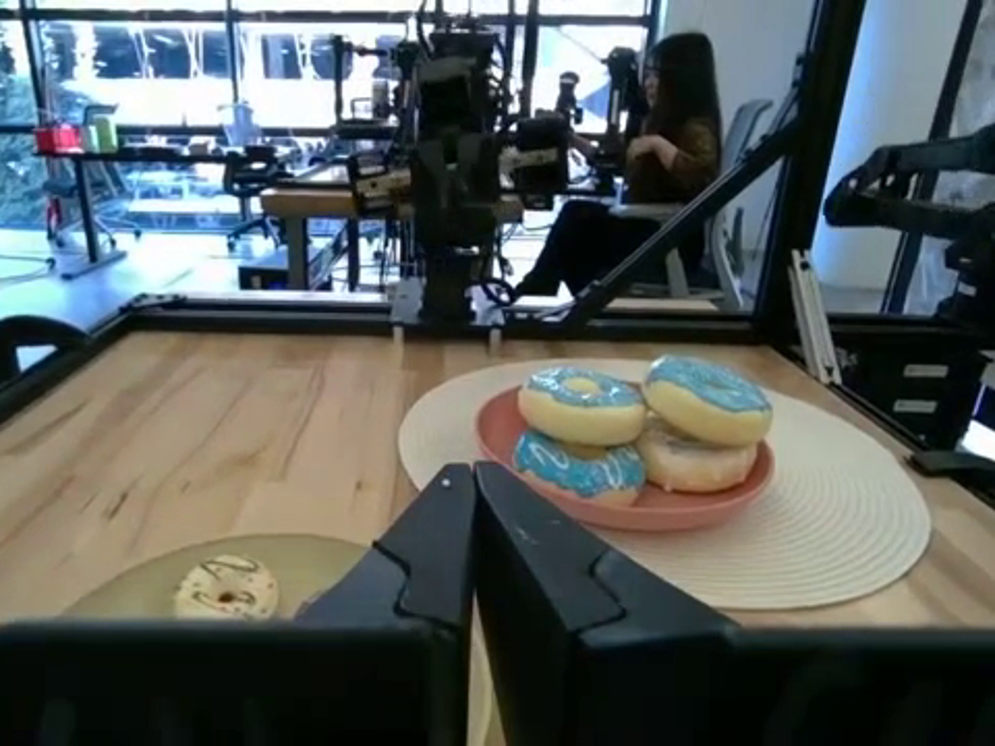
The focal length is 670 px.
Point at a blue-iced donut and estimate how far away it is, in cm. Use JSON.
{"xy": [583, 407], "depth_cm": 41.8}
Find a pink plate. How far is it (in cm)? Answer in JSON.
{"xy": [666, 510], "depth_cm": 38.5}
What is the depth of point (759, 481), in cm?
42.0
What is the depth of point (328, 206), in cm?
208.6
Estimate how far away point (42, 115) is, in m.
4.047
